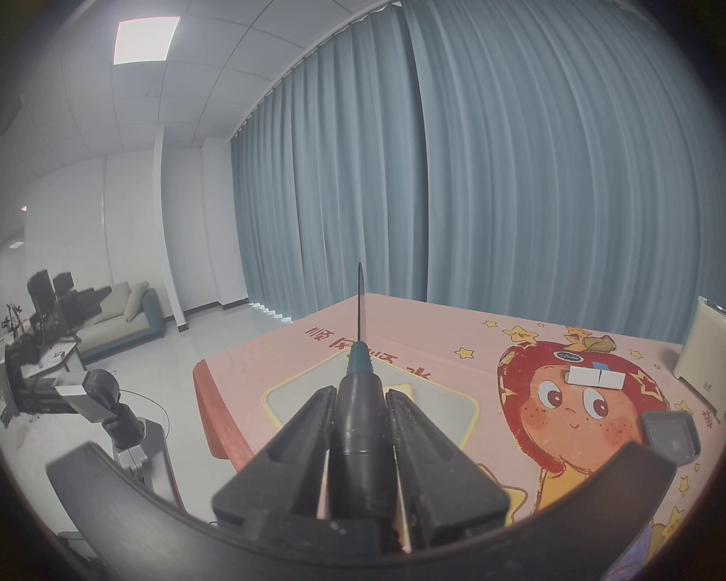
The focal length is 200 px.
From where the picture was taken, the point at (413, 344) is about 0.38 metres away.
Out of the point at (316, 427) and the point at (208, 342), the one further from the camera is the point at (208, 342).
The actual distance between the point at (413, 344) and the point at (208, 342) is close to 2.44 metres.
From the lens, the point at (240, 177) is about 2.39 metres away.
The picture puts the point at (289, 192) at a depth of 1.69 metres.
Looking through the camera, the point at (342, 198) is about 1.34 metres away.
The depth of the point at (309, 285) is 1.86 metres.
